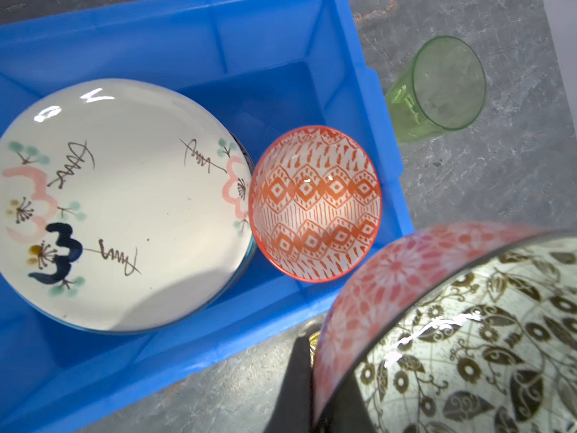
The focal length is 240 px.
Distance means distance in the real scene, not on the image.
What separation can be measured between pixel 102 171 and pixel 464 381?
0.300 meters

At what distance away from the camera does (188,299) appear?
23.8cm

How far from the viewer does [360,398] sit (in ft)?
0.212

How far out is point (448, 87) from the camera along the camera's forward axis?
0.214 metres

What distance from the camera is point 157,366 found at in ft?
0.639

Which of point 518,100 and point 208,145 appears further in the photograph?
point 518,100

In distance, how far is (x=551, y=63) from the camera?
0.335 metres

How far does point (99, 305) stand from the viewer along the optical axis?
229mm

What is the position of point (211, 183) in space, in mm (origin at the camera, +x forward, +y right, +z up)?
(248, -73, 30)

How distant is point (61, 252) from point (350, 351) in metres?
0.264

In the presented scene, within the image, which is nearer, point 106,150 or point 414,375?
point 414,375

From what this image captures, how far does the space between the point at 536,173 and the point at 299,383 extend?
47.2 cm

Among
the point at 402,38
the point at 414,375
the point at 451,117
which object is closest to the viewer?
the point at 414,375

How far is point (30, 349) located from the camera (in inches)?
9.77

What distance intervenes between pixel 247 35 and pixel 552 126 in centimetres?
46.3

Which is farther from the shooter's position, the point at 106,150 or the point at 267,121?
the point at 267,121

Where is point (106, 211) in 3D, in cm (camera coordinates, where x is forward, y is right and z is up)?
(23.5, -15.9, 0.4)

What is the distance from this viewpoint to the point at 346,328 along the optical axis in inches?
2.68

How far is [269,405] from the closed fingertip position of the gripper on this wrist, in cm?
26.0

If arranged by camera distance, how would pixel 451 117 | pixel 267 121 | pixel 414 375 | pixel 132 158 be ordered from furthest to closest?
pixel 267 121 > pixel 132 158 > pixel 451 117 > pixel 414 375

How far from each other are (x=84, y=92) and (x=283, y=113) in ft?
0.574

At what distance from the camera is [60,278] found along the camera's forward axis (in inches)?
8.87

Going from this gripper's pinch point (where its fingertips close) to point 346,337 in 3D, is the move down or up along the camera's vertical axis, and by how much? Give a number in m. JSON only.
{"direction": "up", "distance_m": 0.019}

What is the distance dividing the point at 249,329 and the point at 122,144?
7.41 inches

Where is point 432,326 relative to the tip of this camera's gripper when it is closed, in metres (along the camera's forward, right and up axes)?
(0.031, 0.069, -0.006)

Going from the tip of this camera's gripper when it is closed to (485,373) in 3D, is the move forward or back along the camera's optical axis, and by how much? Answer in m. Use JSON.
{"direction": "forward", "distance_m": 0.017}

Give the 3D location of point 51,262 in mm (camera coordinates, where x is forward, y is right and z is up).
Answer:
(225, -193, -35)
